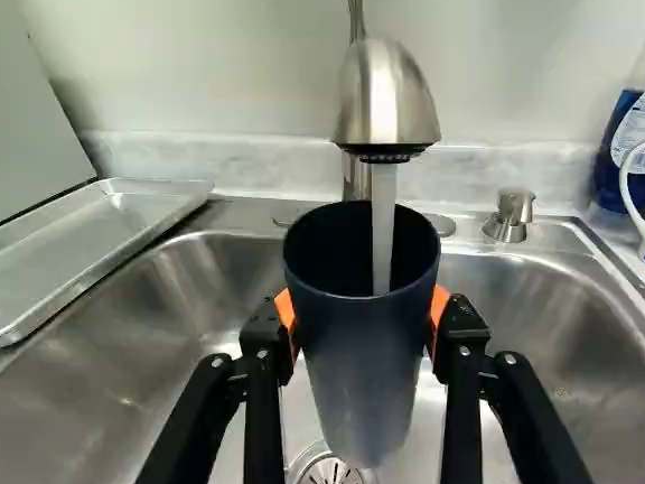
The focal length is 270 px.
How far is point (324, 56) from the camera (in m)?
0.373
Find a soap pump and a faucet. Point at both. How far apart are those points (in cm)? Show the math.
Soap pump: at (510, 214), depth ≈ 33.3 cm
Faucet: at (385, 92), depth ≈ 11.6 cm
Offset across the image ≈ 17.9 cm
Depth offset = 33.3 − 11.6 = 21.7 cm
Straight-line distance = √(offset across the image² + depth offset²) = √(17.9² + 21.7²) = 28.1 cm
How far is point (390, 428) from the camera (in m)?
0.154
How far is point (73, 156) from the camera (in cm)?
42.7
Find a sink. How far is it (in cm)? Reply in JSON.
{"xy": [573, 360], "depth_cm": 28.8}
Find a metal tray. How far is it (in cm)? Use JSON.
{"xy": [100, 233], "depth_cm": 36.3}
